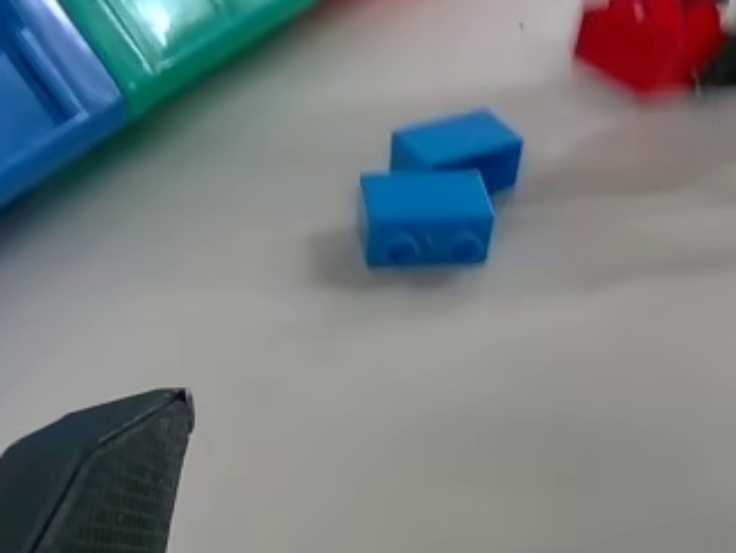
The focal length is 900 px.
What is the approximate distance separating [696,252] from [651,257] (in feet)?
0.044

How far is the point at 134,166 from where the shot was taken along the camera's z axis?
0.264 m

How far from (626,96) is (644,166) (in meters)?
0.038

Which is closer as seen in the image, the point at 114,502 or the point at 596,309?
the point at 114,502

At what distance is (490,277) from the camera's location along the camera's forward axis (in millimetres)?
235

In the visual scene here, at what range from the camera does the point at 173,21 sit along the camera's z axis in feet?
0.794

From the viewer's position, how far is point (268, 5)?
0.268m

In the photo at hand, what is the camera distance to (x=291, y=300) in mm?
226

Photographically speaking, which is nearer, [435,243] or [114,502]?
[114,502]

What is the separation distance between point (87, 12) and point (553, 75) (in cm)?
15.5

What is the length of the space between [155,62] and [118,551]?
0.175 meters

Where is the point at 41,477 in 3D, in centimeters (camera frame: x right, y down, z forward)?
(-2.6, 1.6, 7.3)

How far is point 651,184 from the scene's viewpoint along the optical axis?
26.5cm

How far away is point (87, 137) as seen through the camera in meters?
0.216

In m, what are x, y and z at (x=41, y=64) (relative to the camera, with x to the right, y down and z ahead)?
(-0.072, -0.047, 0.208)

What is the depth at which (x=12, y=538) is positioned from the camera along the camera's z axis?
0.066 metres

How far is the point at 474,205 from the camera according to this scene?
9.03 inches

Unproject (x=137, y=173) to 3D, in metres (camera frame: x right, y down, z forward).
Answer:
(-0.065, -0.029, 0.263)

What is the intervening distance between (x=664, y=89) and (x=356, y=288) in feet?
0.435

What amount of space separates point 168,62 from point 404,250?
7.6 centimetres
